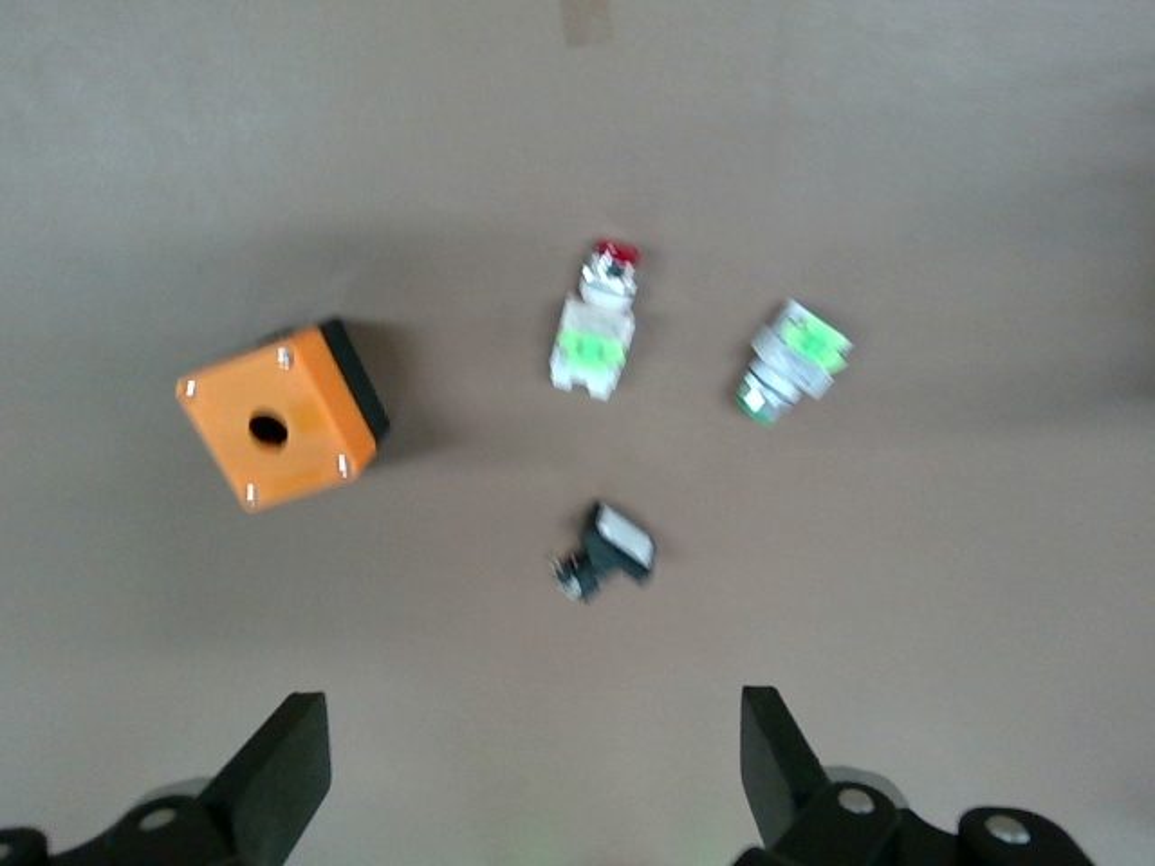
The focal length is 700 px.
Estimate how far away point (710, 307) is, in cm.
39.7
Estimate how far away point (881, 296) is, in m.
0.390
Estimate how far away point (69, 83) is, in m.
0.361
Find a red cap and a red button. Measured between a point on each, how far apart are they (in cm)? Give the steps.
Red cap: pixel (618, 253), depth ≈ 36.9 cm
Red button: pixel (594, 325), depth ≈ 37.6 cm
Difference in the image plane ≈ 3.9 cm
Depth difference = 37.6 - 36.9 = 0.7 cm
Straight-line distance = sqrt(difference in the image plane^2 + depth difference^2) = sqrt(3.9^2 + 0.7^2) = 4.0 cm
